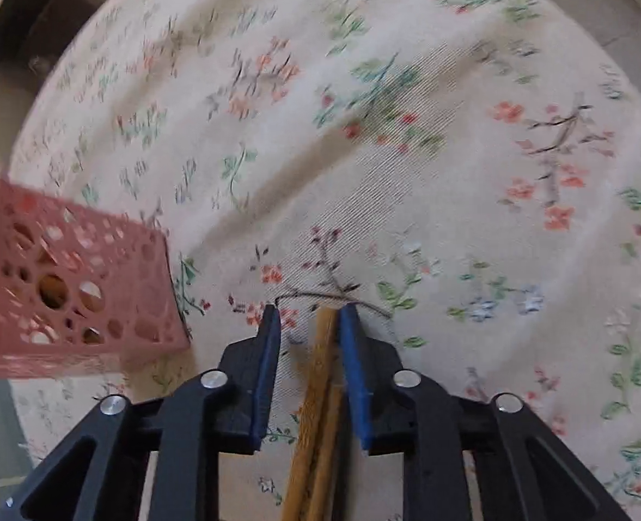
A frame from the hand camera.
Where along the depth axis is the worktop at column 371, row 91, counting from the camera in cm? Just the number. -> 13
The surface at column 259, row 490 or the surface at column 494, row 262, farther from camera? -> surface at column 259, row 490
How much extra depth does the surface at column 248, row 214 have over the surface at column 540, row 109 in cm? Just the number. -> 4
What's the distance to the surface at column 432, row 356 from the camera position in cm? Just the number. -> 11
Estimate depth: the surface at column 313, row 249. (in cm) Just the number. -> 13
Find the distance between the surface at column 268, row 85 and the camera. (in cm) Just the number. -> 15
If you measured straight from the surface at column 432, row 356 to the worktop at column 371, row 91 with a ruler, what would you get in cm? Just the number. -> 11
